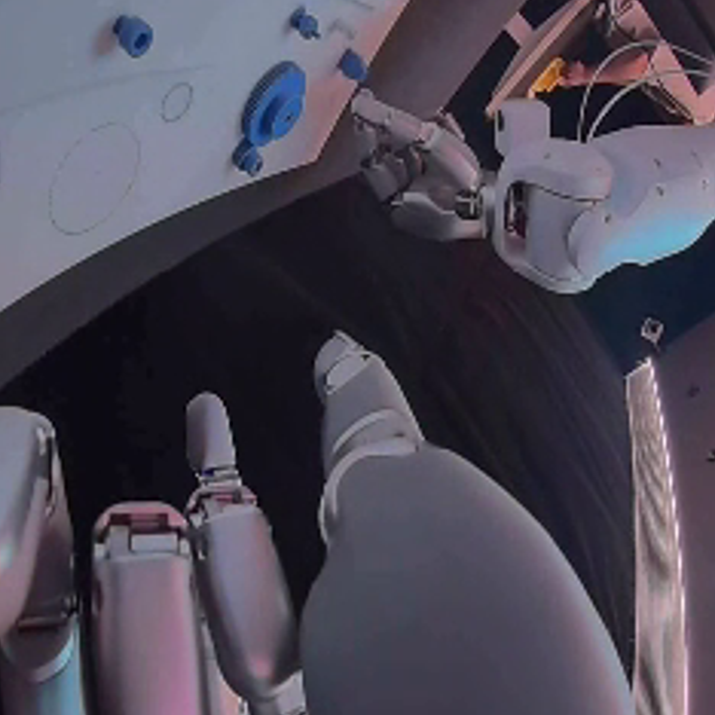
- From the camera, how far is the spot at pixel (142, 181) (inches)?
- It's 9.7 inches away.
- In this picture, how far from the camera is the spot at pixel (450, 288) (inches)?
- About 61.2 inches from the camera.
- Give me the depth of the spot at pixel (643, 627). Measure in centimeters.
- Approximately 129.3 centimeters.
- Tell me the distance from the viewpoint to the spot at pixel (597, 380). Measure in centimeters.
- 228.0 centimeters, roughly.
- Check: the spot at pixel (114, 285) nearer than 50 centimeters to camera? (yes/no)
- Yes.
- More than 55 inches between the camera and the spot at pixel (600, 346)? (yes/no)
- Yes.
